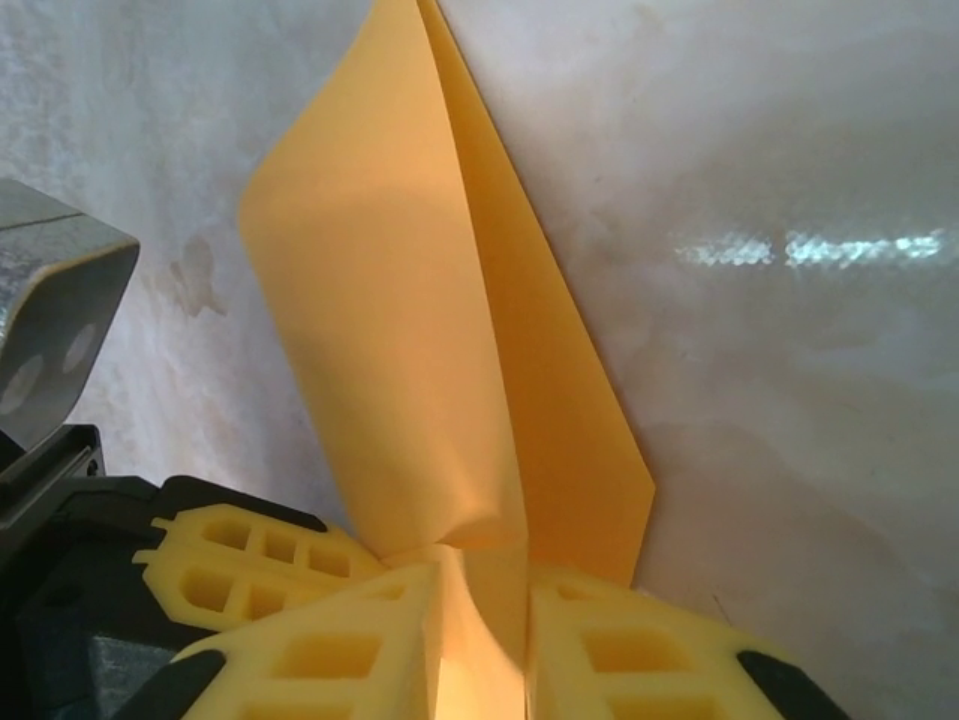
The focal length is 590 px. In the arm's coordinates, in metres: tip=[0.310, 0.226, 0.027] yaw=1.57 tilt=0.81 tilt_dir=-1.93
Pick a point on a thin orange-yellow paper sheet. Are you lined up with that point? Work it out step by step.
Thin orange-yellow paper sheet: at (474, 431)
Where the gripper would land if lowered straight down: (544, 554)
Gap right in the image: about -0.016 m
Gap up in the image: about 0.020 m
Image right, in the arm's axes = (cos(yaw), sin(yaw)) = (cos(1.57), sin(1.57)) = (0.001, 1.000)
Image up, in the arm's axes = (-sin(yaw), cos(yaw)) = (-1.000, 0.001)
Move = gap right * image right + gap up * image up = -0.016 * (0.001, 1.000) + 0.020 * (-1.000, 0.001) = (-0.020, -0.016) m
New position = tip + move = (0.310, 0.226) + (-0.020, -0.016) = (0.290, 0.210) m
Length of the move = sqrt((-0.020)^2 + (-0.016)^2) = 0.026 m
Lined up (within 0.02 m)? 0.026 >= 0.02, so no
